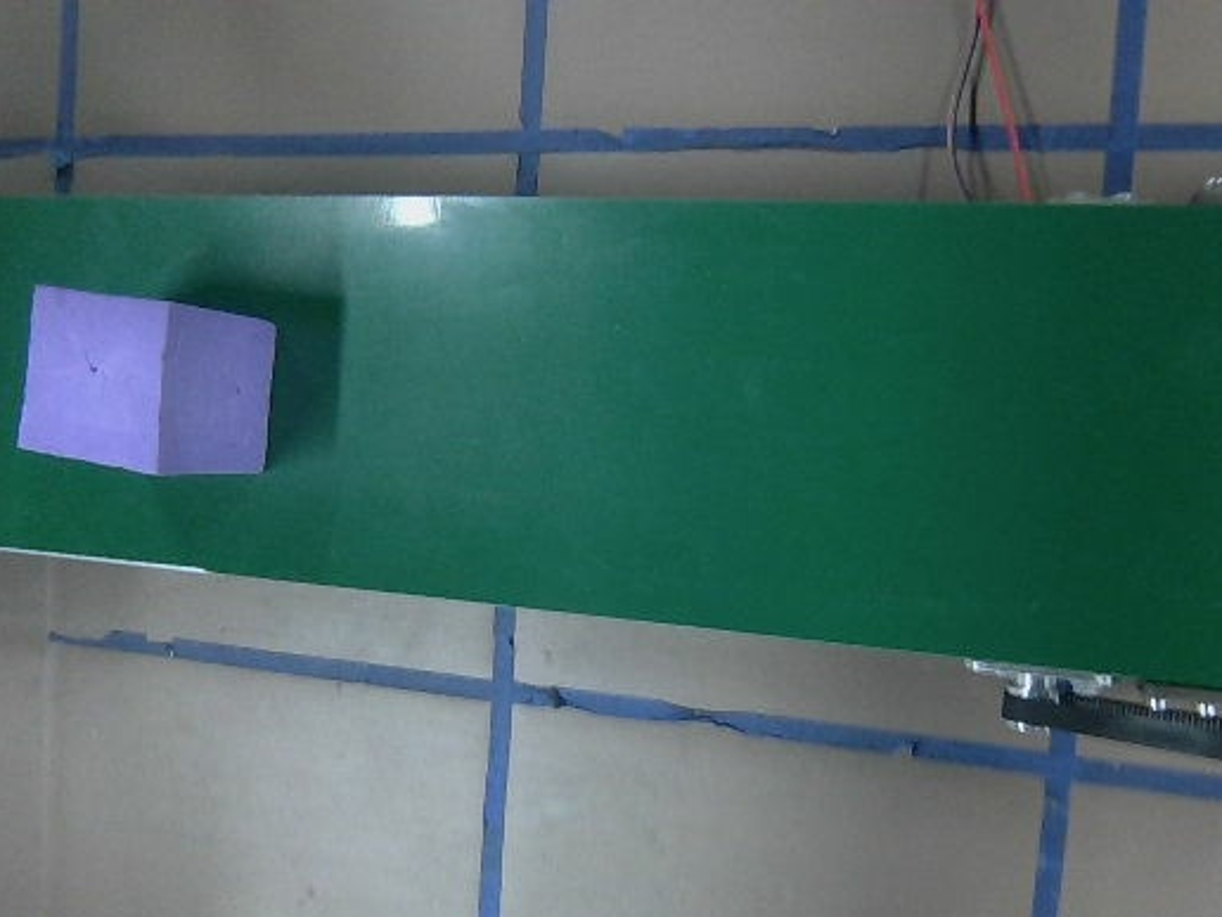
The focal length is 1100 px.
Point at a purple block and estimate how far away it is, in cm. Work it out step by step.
Location: (138, 385)
Edges: (137, 469), (159, 302)
Size in pixels = sqrt((159 - 137)^2 + (469 - 302)^2) = 168 px
Real size: about 5.9 cm
Distance = focal length * real size / size in pixels = 1100 * 5.9 / 168 = 38.6 cm
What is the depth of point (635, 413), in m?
0.392
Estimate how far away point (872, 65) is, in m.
0.433
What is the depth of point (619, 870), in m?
0.489
